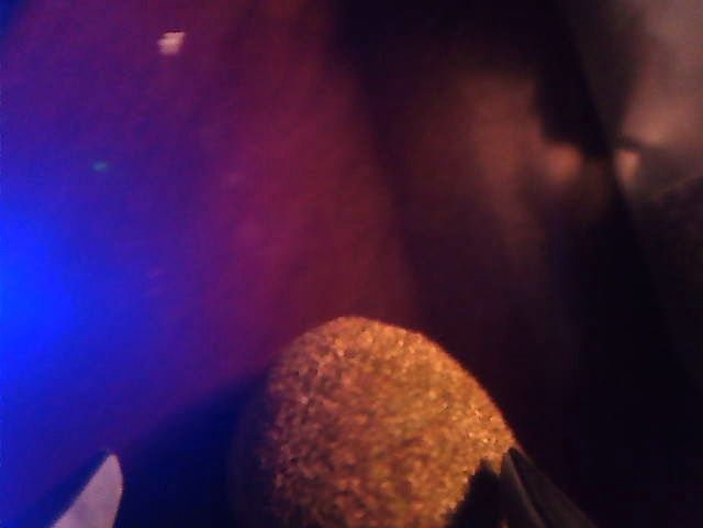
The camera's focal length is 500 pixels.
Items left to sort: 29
Prompt: In terms of depth, which comes first from the camera: the point located at column 374, row 429 or the spot at pixel column 659, row 129? Format: JSON
Response: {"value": "point located at column 374, row 429"}

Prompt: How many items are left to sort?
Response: 29 items

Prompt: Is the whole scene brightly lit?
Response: No, much of it is dark.

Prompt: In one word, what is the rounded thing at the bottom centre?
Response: Ball

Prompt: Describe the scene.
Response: A rounded, grainy golden-brown object sits at the bottom centre, near two pointed gripper tips. The surface behind it glows blue on the left and fades through purple to dark reddish brown. The right side is mostly dark and blurry, with a paler grey area in the upper corner.

Prompt: Compute the depth of the spot at pixel column 573, row 285 in camera coordinates. (in centimetres) Format: JSON
Response: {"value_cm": 17.3}

